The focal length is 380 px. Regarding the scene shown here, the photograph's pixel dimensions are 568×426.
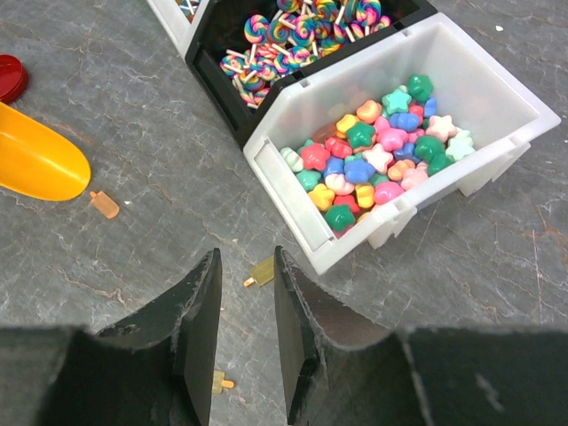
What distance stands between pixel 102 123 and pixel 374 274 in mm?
293

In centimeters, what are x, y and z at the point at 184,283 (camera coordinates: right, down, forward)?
(-2.8, 2.0, 10.4)

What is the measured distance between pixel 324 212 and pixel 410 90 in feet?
0.422

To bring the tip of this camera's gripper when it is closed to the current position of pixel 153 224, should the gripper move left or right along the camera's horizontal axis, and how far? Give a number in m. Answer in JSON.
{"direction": "left", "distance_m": 0.098}

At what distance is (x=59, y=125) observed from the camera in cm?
36.9

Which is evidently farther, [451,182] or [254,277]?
[254,277]

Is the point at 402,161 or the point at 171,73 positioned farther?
the point at 171,73

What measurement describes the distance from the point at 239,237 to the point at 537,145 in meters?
0.266

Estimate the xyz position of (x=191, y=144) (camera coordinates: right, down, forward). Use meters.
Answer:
(-0.088, -0.065, 0.355)

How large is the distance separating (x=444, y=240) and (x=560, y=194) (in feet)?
0.340

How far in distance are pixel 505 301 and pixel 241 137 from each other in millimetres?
235

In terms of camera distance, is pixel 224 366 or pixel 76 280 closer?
pixel 224 366

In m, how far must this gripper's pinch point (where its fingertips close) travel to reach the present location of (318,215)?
0.134

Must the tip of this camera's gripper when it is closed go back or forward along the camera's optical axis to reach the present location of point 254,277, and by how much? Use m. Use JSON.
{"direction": "forward", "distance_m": 0.151}

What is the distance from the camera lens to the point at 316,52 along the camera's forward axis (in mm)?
369

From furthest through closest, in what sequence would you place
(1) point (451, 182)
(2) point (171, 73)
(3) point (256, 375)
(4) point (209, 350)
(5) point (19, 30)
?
(5) point (19, 30)
(2) point (171, 73)
(3) point (256, 375)
(1) point (451, 182)
(4) point (209, 350)

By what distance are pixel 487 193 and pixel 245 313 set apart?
22.0 cm

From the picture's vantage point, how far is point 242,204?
330 mm

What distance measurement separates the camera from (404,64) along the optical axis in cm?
31.8

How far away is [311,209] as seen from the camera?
279 mm

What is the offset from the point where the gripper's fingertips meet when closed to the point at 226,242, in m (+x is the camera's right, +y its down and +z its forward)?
(-0.033, 0.007, 0.167)

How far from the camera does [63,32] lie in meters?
0.422

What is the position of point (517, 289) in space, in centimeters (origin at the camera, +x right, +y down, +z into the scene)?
(17.1, 5.7, 29.6)

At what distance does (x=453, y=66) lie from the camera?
1.014 feet

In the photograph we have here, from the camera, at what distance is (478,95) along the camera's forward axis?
11.92 inches

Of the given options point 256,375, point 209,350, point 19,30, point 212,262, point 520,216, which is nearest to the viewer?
point 209,350

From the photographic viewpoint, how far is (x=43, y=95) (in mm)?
386
